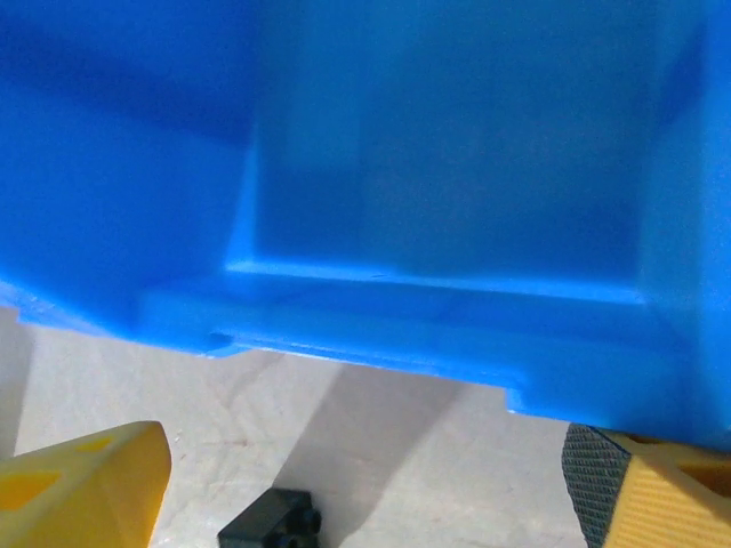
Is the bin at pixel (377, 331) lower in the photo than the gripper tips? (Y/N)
N.
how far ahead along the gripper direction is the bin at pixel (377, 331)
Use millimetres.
Approximately 9 mm.
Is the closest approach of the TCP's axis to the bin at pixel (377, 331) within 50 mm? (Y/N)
Y.
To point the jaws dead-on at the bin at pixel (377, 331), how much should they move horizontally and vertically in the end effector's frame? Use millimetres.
Right: 2 mm and up: 22 mm.
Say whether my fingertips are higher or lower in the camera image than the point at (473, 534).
Higher.
